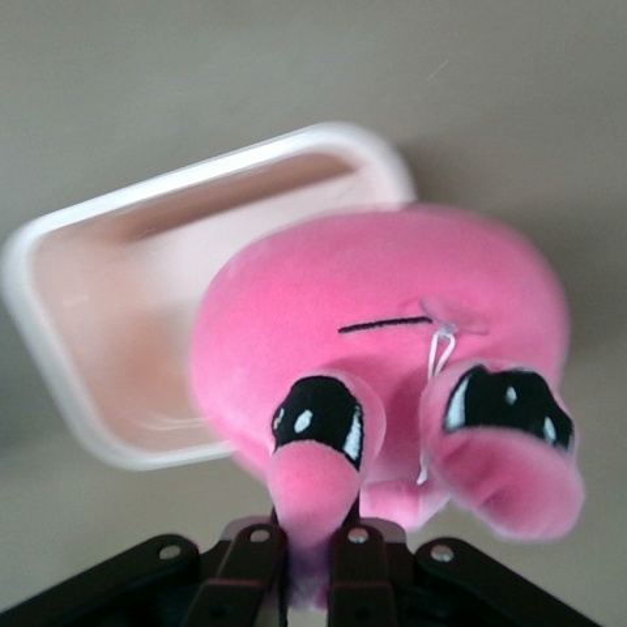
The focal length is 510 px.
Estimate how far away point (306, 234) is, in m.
0.24
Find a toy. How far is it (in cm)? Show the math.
Position in the image: (376, 355)
Edge pixels: (340, 214), (428, 519)
Size in pixels = √((428 - 340)² + (519 - 214)²) = 317 px
Real size ≈ 14.1 cm
Distance from the camera = focal length · real size / size in pixels = 510 · 14.1 / 317 = 22.7 cm
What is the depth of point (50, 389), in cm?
60.8
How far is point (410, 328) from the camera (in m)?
0.21
